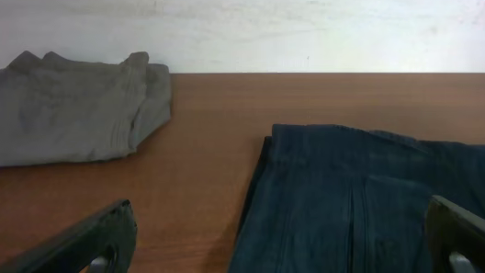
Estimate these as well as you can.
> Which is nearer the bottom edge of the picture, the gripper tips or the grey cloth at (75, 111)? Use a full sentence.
The gripper tips are closer to the bottom edge than the grey cloth at (75, 111).
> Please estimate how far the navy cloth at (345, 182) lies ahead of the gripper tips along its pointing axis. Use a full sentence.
The approach-axis offset between the TCP and the navy cloth at (345, 182) is 20.6cm.
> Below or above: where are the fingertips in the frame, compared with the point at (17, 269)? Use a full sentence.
In the frame, the fingertips are above the point at (17, 269).
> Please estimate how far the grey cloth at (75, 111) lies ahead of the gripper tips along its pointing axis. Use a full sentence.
The approach-axis offset between the TCP and the grey cloth at (75, 111) is 29.9cm.
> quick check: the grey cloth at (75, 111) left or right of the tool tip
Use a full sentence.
From the hand's current position, the grey cloth at (75, 111) is to the left.
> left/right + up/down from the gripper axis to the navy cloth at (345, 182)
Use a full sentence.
Aligning the claw with the navy cloth at (345, 182) in the end effector's frame takes 7.6cm to the right and 16.0cm down.
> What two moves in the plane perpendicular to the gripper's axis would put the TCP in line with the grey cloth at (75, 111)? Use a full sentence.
The sideways and vertical offset from the gripper's axis to the grey cloth at (75, 111) is 28.9cm to the left and 11.5cm down.
